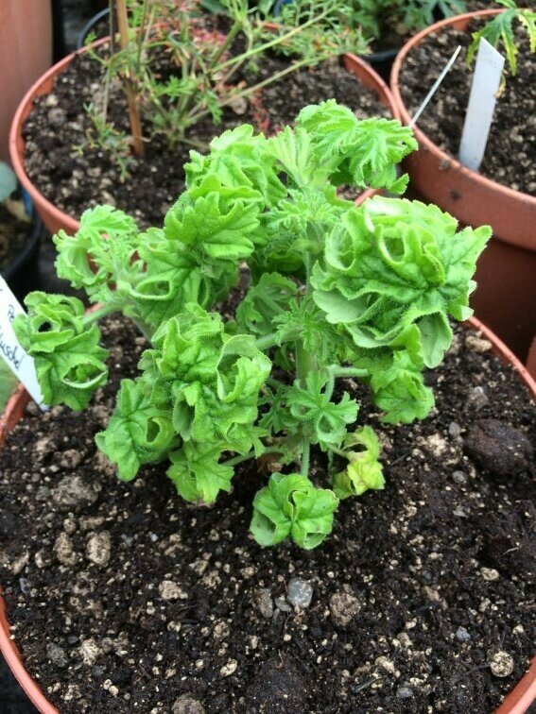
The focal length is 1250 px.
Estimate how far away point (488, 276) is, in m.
0.64
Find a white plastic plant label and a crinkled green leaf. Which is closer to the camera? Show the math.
White plastic plant label: pixel (481, 105), depth ≈ 57.4 cm
Crinkled green leaf: pixel (208, 377), depth ≈ 41.1 cm
Compare the depths: 41.1 < 57.4
Answer: crinkled green leaf
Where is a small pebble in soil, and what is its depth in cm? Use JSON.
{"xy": [74, 494], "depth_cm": 51.3}
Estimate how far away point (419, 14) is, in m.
0.73
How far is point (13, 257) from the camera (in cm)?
68.3
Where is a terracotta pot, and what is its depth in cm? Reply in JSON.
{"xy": [46, 86], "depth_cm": 66.8}
